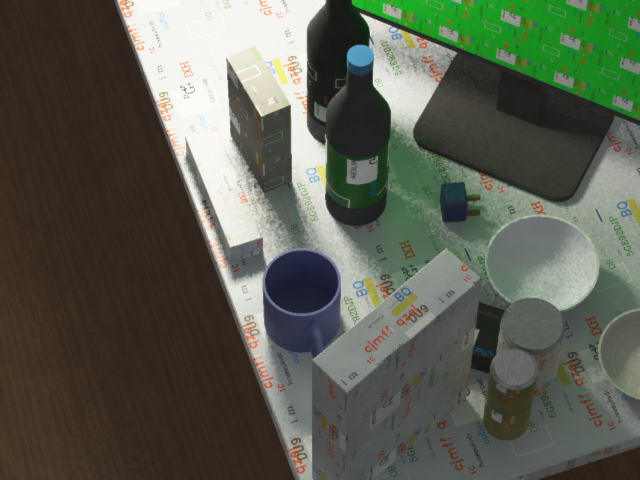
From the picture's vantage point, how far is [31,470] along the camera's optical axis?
3374mm

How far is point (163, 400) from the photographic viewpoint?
343.7cm

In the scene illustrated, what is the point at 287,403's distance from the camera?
2595 millimetres

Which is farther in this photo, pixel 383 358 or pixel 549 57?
pixel 549 57

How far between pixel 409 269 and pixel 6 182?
1.149 m

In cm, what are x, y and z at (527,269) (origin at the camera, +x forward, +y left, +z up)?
(268.7, -25.1, -3.6)

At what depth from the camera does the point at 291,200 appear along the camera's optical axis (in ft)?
8.998

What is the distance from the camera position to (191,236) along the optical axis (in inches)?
141.48

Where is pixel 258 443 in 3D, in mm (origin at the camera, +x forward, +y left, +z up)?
(3399, 94, -312)

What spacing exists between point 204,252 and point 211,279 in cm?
5.2

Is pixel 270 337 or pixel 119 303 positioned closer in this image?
pixel 270 337

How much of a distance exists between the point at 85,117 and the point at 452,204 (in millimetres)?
1176

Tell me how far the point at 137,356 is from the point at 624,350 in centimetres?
106.8

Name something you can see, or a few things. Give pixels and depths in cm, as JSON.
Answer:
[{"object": "bowl", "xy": [542, 261], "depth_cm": 269.3}, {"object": "mug", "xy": [302, 300], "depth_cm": 266.3}]

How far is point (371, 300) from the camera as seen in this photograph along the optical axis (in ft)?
8.755

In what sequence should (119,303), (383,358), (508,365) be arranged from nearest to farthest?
1. (383,358)
2. (508,365)
3. (119,303)

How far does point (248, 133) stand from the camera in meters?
2.699

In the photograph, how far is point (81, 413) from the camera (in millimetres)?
3425
